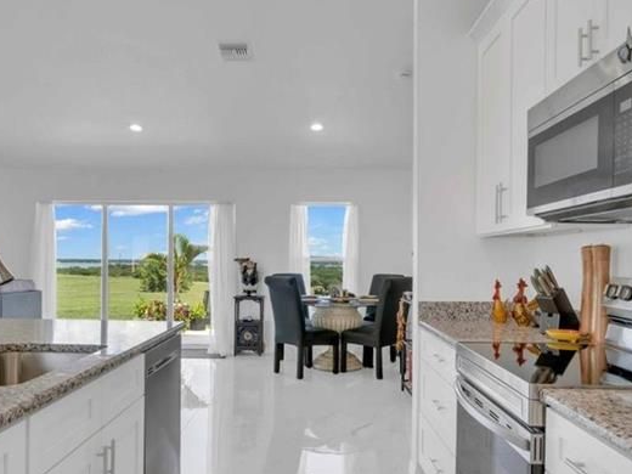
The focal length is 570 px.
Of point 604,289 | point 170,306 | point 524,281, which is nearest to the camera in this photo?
point 604,289

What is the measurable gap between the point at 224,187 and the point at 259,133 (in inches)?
52.5

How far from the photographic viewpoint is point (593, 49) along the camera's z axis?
1818mm

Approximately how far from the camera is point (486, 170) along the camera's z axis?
280cm

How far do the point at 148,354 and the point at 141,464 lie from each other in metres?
0.40

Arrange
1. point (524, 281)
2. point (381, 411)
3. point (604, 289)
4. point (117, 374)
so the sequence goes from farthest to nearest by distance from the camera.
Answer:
point (381, 411), point (524, 281), point (604, 289), point (117, 374)

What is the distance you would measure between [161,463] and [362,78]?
12.9 ft

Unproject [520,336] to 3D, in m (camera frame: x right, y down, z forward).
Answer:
(0.82, 0.40, 2.31)

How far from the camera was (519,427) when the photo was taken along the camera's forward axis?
1.44 meters

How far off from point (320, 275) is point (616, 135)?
602 cm

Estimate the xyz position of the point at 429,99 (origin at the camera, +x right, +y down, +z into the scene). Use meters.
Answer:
(0.57, -0.69, 2.98)

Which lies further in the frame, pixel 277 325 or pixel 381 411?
pixel 277 325

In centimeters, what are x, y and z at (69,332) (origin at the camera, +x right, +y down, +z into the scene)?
(-103, 40, 232)

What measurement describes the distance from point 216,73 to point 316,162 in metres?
2.26

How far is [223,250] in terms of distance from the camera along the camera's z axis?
287 inches

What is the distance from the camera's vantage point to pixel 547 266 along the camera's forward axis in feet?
9.18

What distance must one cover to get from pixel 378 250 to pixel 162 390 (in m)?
5.38

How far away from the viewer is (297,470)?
3042mm

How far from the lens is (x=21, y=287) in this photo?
6513mm

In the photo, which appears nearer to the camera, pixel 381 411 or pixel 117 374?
pixel 117 374

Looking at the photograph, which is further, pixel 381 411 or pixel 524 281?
pixel 381 411

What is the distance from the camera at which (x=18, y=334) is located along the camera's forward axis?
2.24m

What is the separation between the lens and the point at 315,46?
477 cm
